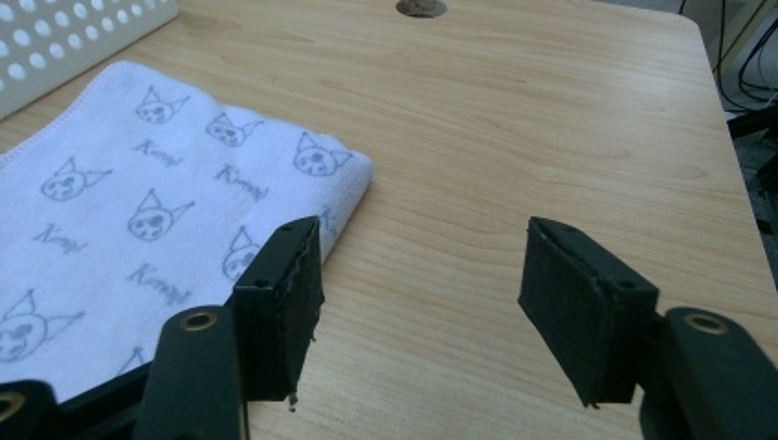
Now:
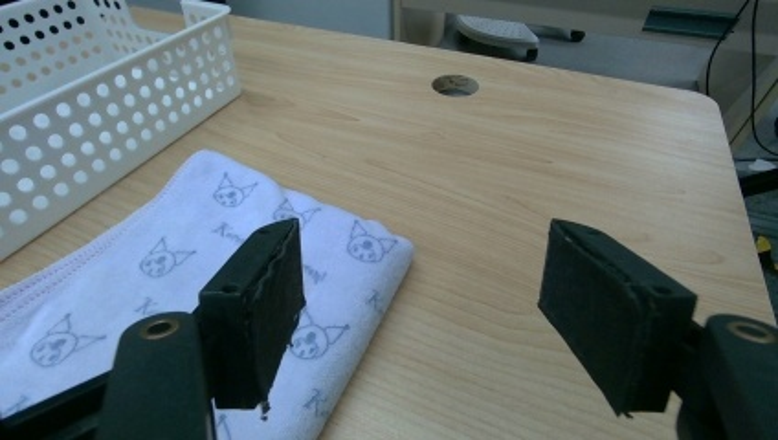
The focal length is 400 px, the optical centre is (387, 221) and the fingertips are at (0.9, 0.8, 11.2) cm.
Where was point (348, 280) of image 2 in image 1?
[294, 195]
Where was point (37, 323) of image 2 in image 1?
out of view
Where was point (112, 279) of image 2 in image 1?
[5, 204]
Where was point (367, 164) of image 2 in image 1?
[323, 85]
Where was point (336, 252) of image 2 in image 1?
[281, 166]
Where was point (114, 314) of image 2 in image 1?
[6, 242]
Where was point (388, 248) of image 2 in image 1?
[341, 161]
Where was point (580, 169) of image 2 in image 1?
[556, 88]
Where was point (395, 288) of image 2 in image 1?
[351, 208]
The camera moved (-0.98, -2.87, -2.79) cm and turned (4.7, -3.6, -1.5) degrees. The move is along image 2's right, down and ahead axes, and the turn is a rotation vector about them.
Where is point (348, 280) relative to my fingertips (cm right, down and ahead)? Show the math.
Same point in image 1: (294, 195)
Lens distortion: small
Without the rotation = (294, 195) rotated by (-4.7, 3.6, 1.5) degrees = (321, 226)
Shift in y = 226 − 280 = -54 px
Pixels from centre = 226 − 221 = 5 px
Depth = (focal length × move down − pixels from centre × move ahead) ÷ shift = (400 × (-2.87) − 5 × (-2.79)) ÷ (-54) = (-1148 − (-13.95)) ÷ (-54) = -1134.05 ÷ (-54) = 21.0 cm
Right of the camera = (x − centre x) × depth ÷ focal length = (348 − 387) × 21.0 ÷ 400 = -2.0 cm
Down from the camera = (y − centre y) × depth ÷ focal length = (280 − 221) × 21.0 ÷ 400 = 3.1 cm
From the fingertips = (right, down, depth) − fingertips = (-2.0, 3.1, 21.0) − (0.9, 0.8, 11.2) = (-2.9, 2.3, 9.8) cm
Would closing now pinch that exact spot? no
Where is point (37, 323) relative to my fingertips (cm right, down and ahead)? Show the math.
Same point in image 1: out of view, so can't triangulate
Depth ≈ 19.6 cm
Right of the camera ≈ -17.3 cm
Down from the camera ≈ 5.1 cm
From the fingertips = (right, down, depth) − fingertips = (-17.3, 5.1, 19.6) − (0.9, 0.8, 11.2) = (-18.2, 4.3, 8.4) cm
Would closing now pinch that exact spot? no
